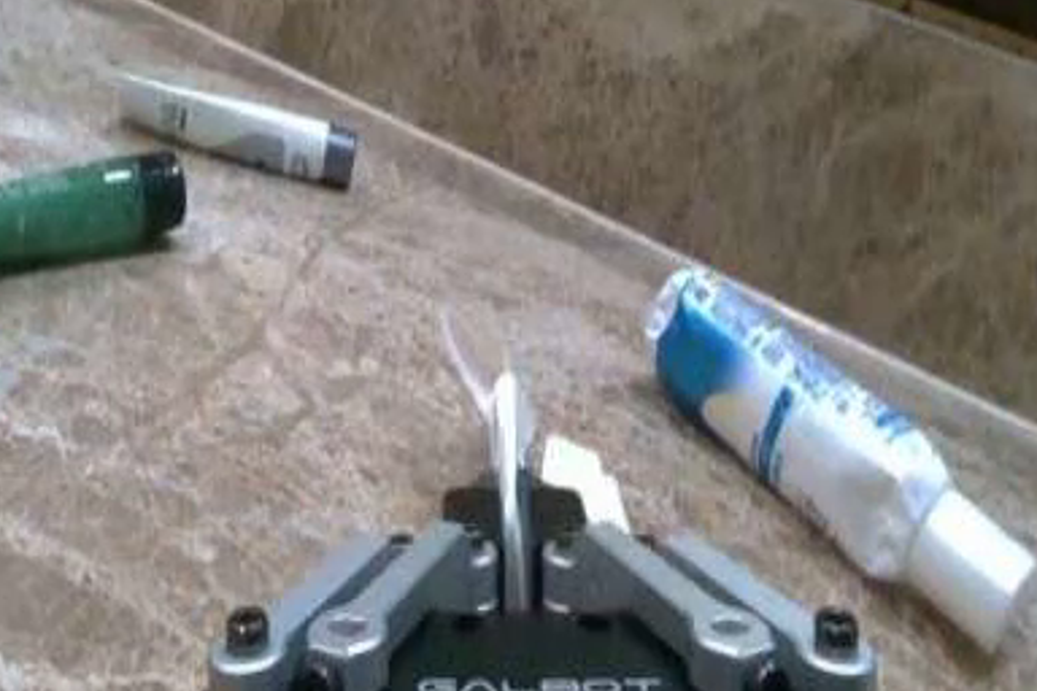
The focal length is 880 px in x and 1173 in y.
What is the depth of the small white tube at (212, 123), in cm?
41.1
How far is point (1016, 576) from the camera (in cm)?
27.0
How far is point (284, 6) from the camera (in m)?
0.545
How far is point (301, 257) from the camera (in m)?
0.368
